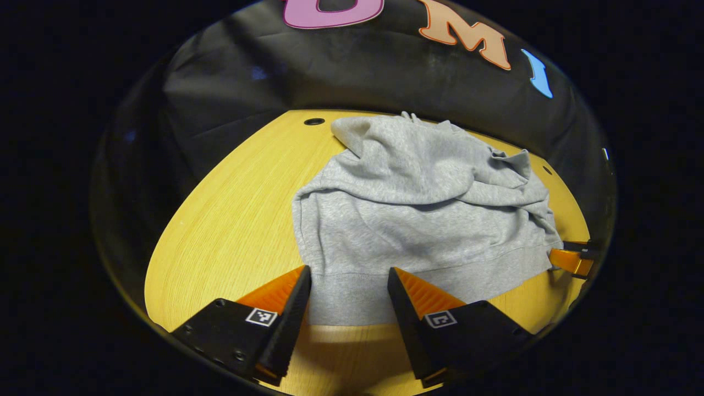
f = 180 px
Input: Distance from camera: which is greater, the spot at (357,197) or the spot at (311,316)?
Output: The spot at (357,197), by depth.
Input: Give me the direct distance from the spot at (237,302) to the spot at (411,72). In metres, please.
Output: My estimate is 0.608 m.
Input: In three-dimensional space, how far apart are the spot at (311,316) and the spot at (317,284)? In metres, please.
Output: About 0.033 m apart.
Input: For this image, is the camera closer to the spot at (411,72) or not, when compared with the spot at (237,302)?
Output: no
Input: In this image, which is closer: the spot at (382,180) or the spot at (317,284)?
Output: The spot at (317,284) is nearer.
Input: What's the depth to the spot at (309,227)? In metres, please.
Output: I'd say 0.167 m.
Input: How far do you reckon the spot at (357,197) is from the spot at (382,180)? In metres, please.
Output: Straight line: 0.039 m.
